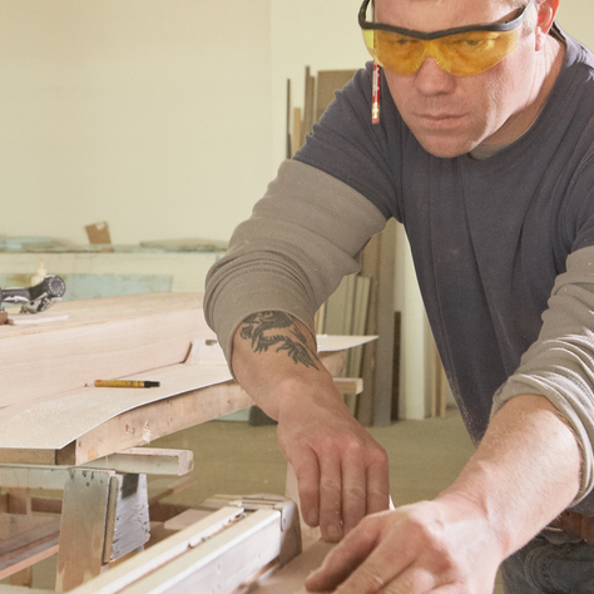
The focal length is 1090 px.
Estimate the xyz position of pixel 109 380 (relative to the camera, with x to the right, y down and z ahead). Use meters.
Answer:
(-0.41, 0.18, 2.44)

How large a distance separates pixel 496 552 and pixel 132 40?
21.2ft

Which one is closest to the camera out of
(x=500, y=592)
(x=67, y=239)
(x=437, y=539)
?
(x=437, y=539)

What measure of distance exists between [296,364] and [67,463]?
23.0 inches

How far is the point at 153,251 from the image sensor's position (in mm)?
6555

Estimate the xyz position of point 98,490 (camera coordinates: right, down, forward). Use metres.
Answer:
(-0.34, 0.33, 1.92)

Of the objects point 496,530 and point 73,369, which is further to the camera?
point 73,369

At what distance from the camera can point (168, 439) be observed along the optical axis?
247 inches

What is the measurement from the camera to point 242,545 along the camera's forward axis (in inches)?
46.5

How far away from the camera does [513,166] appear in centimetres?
156

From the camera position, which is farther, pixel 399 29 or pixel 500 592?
pixel 500 592

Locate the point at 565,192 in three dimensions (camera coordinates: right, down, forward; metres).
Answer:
(0.38, -0.15, 1.51)

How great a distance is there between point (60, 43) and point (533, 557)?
6.23 m

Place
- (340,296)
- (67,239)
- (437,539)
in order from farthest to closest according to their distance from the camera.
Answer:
(67,239) > (340,296) > (437,539)

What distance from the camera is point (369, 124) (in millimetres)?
1725

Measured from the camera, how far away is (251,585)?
3.97ft

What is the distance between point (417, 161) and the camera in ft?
5.54

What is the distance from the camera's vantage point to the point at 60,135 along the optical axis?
24.1 feet

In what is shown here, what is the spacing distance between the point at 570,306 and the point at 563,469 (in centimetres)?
21

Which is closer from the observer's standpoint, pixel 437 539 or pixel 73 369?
pixel 437 539

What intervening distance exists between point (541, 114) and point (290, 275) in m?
0.44

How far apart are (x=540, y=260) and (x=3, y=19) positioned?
256 inches

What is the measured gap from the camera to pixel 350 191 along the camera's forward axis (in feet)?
5.63
